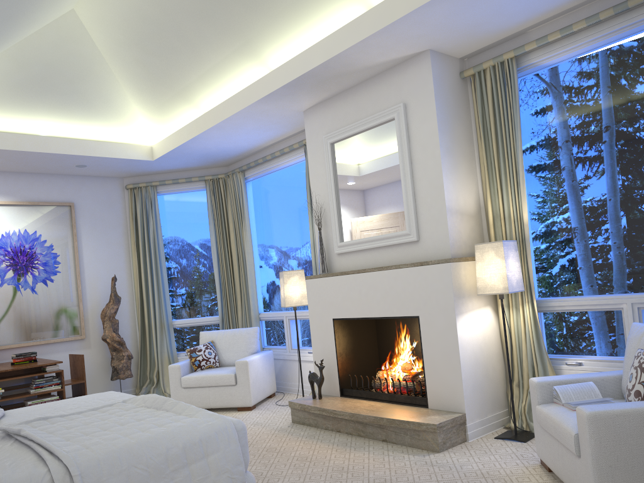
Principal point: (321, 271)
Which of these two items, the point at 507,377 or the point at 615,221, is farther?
the point at 507,377

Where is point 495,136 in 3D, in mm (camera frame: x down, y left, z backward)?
(-887, -1140, -3651)

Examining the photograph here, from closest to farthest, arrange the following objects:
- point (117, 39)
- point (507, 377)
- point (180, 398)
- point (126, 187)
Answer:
1. point (507, 377)
2. point (117, 39)
3. point (180, 398)
4. point (126, 187)

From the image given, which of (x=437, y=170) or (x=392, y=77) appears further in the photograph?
(x=392, y=77)

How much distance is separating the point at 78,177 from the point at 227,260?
1.85 m

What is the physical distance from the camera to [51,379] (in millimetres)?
4924

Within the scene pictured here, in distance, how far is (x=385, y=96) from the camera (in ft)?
12.9

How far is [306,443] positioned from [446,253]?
1568 millimetres

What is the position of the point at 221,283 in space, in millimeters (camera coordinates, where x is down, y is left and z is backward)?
(134, 1126, -6250)

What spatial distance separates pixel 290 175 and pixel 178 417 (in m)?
3.58

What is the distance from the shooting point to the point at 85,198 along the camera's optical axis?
609 cm

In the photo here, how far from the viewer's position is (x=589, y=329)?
10.9 ft

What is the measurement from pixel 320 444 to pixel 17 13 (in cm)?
359

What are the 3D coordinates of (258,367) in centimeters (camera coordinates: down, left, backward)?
(89, 59, -517)

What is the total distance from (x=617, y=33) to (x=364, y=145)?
1.71 m

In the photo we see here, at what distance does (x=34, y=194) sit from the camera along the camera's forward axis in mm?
5769

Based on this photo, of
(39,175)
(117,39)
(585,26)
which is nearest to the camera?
(585,26)

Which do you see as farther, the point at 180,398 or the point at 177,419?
the point at 180,398

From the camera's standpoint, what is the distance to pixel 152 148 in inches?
226

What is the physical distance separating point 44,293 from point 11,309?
0.35m

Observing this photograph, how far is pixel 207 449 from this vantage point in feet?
7.22

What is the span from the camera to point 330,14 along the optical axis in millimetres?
3601

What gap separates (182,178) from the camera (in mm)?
6263
